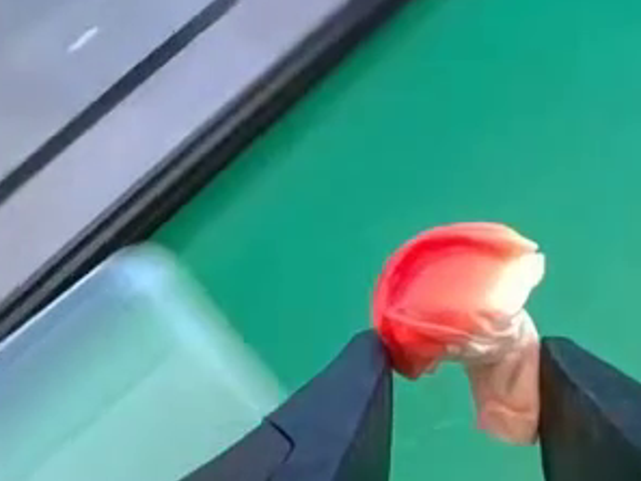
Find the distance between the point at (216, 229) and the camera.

38.4 centimetres

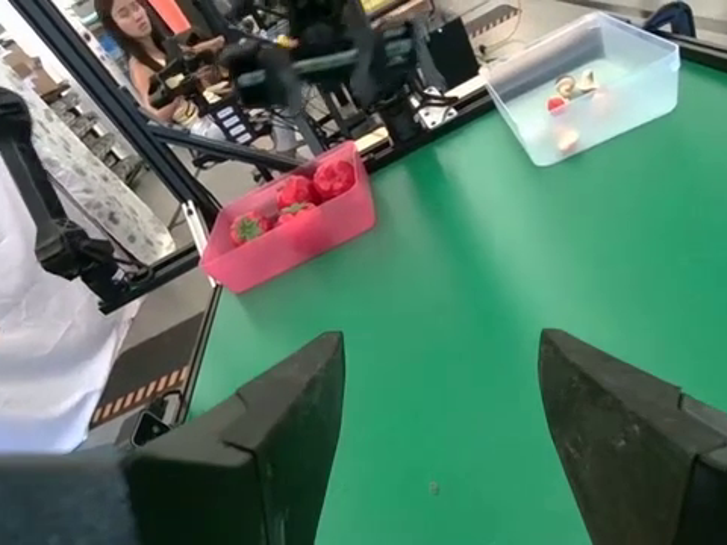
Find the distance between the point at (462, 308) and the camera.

48.1 centimetres

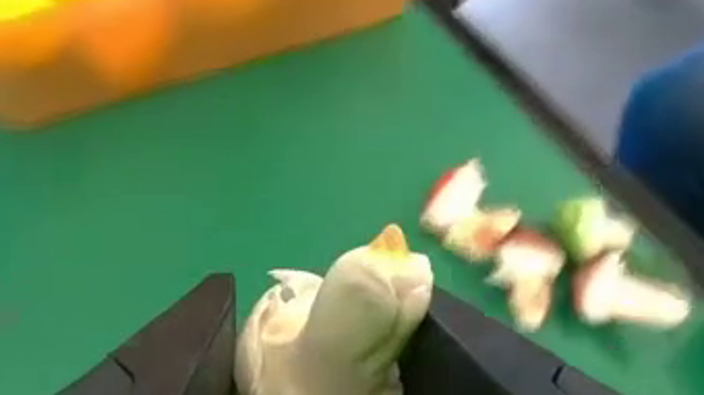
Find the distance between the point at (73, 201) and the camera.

28.0 centimetres

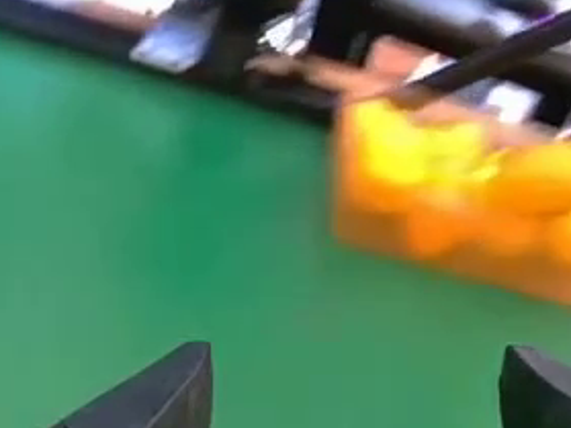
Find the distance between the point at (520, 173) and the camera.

46.9 centimetres

